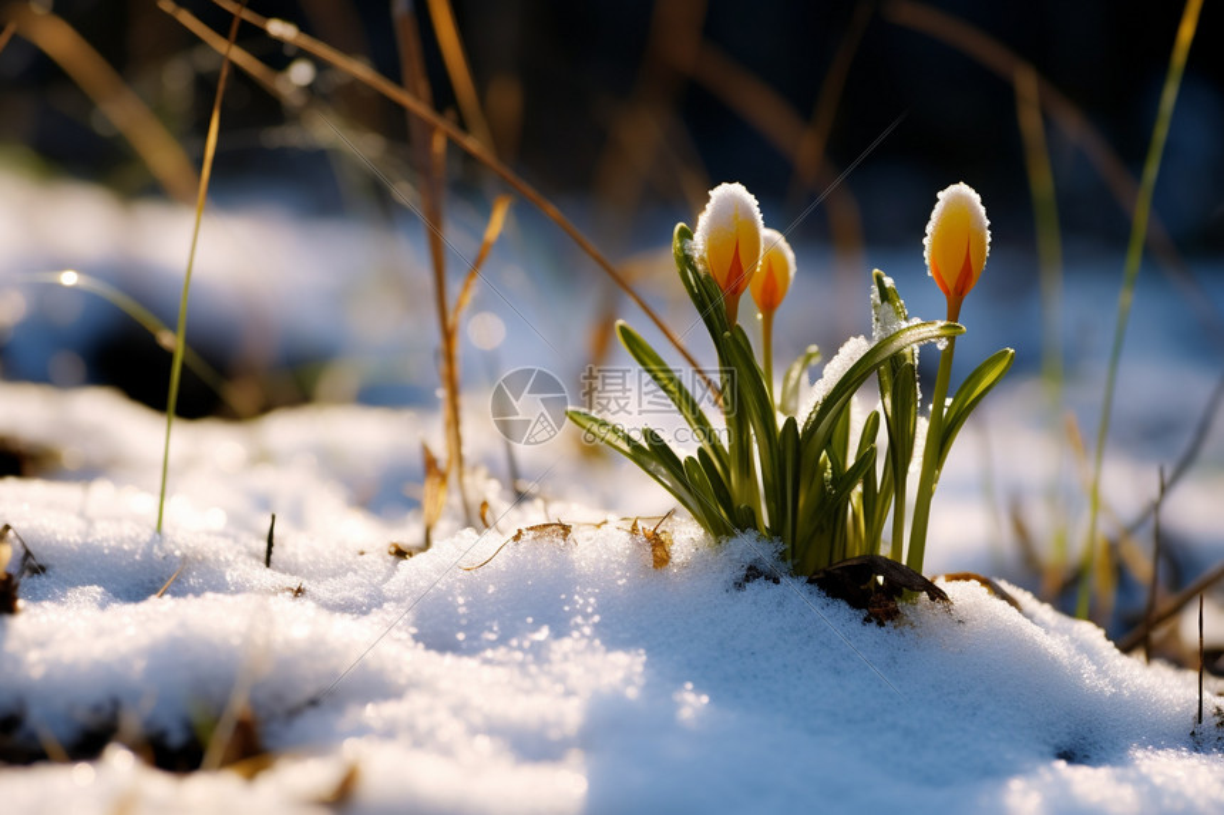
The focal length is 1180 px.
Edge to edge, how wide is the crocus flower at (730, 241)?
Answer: 1.3 centimetres
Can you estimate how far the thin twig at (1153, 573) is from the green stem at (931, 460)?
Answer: 7.6 centimetres
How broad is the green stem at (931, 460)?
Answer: 0.3 centimetres
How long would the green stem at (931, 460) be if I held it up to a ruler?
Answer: 5.3 centimetres
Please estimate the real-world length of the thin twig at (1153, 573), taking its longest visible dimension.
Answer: 4.8 centimetres
